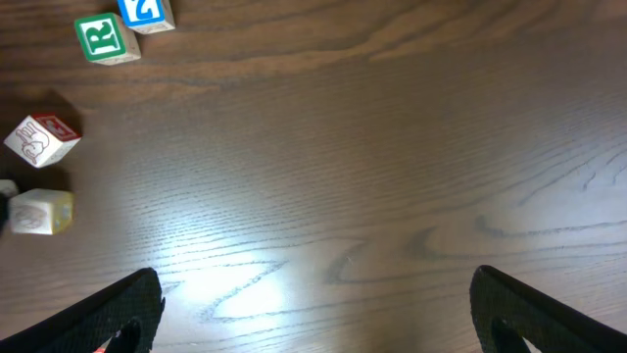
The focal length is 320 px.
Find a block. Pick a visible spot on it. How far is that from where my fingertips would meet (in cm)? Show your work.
Where the fingertips would meet: pixel (309, 292), depth ≈ 9.5 cm
Block: pixel (42, 140), depth ≈ 24.6 cm
Ahead = object depth - fingertip depth = 24.6 - 9.5 = 15.1 cm
Right of the fingertips ≈ -20.9 cm
Down from the fingertips ≈ -6.2 cm
Total distance = √(ahead² + right² + down²) = √(15.1² + (-20.9)² + (-6.2)²) = 26.5 cm
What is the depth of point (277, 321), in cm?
34.8
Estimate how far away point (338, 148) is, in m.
0.309
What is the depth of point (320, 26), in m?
0.280
